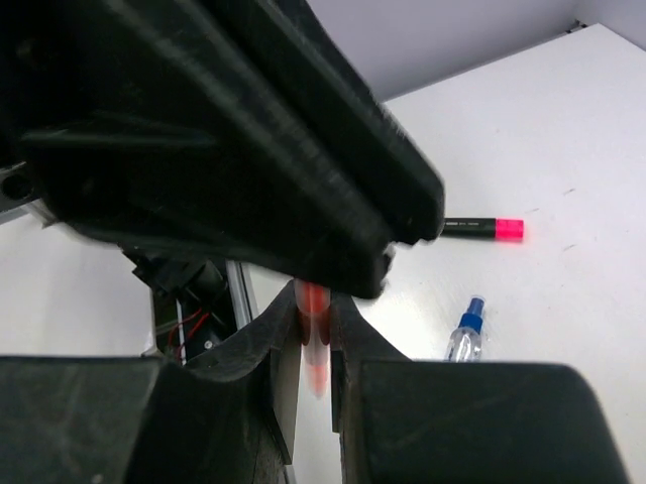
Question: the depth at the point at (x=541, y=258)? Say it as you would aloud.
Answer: Forty-six centimetres.

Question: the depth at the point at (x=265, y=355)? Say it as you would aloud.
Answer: Eight centimetres.

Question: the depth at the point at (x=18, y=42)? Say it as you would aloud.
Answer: Seven centimetres.

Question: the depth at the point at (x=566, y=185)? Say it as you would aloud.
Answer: Fifty-one centimetres.

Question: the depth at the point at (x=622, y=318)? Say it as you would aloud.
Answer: Forty-one centimetres.

